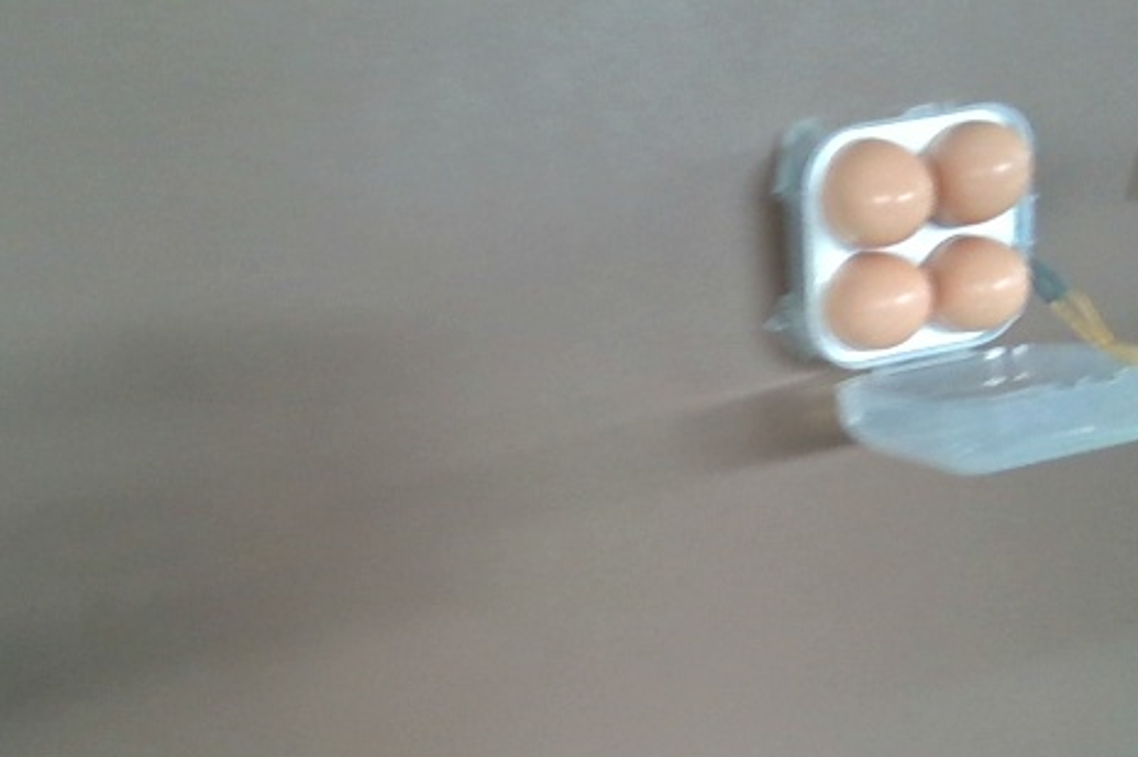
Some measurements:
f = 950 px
Input: Tell me if the egg at (875,196) would slide into a 0.99 inches opening without touching the sides.
Output: no
Input: distance camera the egg at (875,196)
No need to be exact. Tell me briefly.
Output: 15 inches from the camera.
